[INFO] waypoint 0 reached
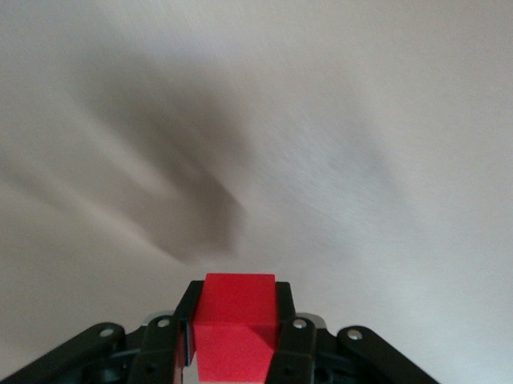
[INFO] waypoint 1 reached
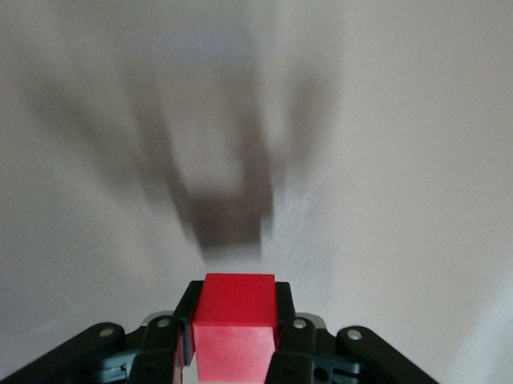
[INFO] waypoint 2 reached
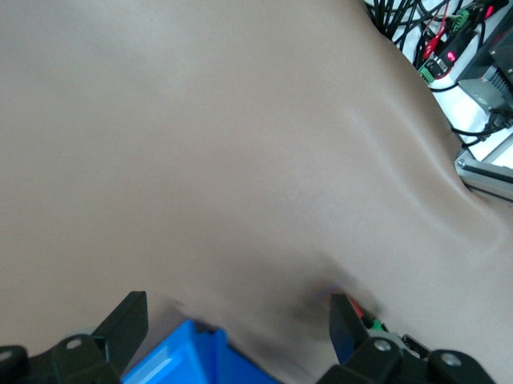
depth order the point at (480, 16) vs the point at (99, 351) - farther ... The point at (480, 16)
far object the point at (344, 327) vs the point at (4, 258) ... The point at (4, 258)
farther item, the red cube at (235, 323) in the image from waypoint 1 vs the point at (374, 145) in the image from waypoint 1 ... The point at (374, 145) in the image from waypoint 1
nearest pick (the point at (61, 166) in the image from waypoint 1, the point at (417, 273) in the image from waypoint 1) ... The point at (61, 166) in the image from waypoint 1
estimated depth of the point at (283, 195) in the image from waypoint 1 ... 172 mm
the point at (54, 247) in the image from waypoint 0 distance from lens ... 170 mm
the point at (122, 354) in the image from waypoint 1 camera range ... 106 mm
